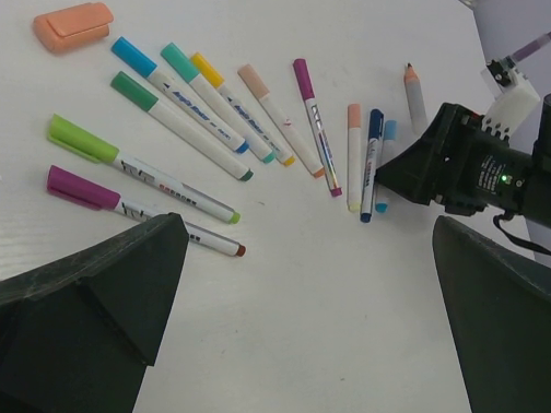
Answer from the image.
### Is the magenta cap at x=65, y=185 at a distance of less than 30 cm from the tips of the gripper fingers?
yes

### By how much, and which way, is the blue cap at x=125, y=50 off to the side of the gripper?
13 cm left

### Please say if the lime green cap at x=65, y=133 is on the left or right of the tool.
left

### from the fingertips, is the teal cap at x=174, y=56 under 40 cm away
yes

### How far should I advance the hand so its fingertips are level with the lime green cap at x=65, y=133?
roughly 10 cm

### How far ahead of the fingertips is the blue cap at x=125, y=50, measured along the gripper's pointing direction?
roughly 17 cm

